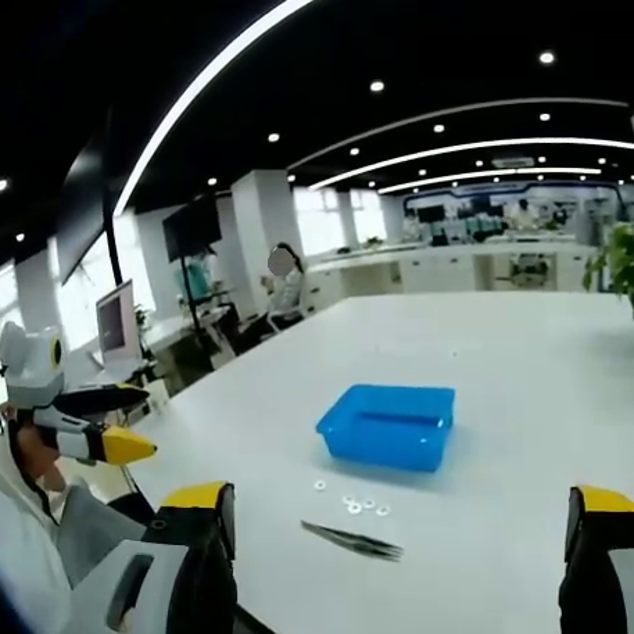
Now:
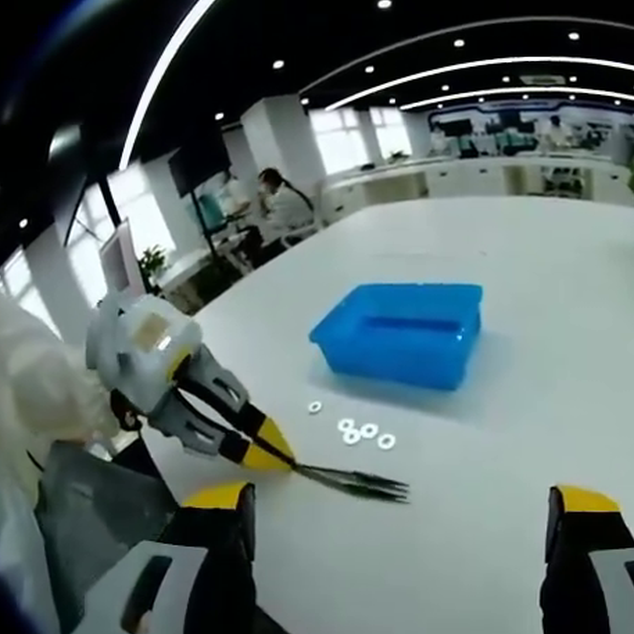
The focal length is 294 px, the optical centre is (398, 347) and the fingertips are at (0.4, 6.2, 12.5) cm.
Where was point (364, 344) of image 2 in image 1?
[361, 436]
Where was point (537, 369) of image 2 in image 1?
[500, 452]
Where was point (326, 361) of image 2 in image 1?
[328, 448]
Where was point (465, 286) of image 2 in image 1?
[441, 389]
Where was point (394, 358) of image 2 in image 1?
[388, 447]
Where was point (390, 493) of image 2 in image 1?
[388, 553]
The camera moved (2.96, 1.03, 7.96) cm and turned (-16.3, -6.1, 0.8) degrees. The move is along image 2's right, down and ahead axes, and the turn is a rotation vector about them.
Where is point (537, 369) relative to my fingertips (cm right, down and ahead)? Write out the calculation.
Same point in image 1: (500, 452)
Lens distortion: too large to triangulate
Depth ≈ 27.1 cm
Right of the camera ≈ 13.9 cm
Down from the camera ≈ 2.3 cm
Offset = (right, down, depth) - fingertips = (13.9, 2.3, 27.1) - (0.4, 6.2, 12.5) = (13.5, -3.9, 14.6) cm
If I closed now, would that point be between the fingertips? no
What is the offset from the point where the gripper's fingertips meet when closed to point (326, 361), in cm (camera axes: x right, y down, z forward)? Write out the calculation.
Same point in image 1: (328, 448)
Lens distortion: too large to triangulate
Depth ≈ 33.3 cm
Right of the camera ≈ -8.3 cm
Down from the camera ≈ 1.7 cm
Offset = (right, down, depth) - fingertips = (-8.3, 1.7, 33.3) - (0.4, 6.2, 12.5) = (-8.7, -4.5, 20.8) cm
If I closed now, would that point be between the fingertips? no
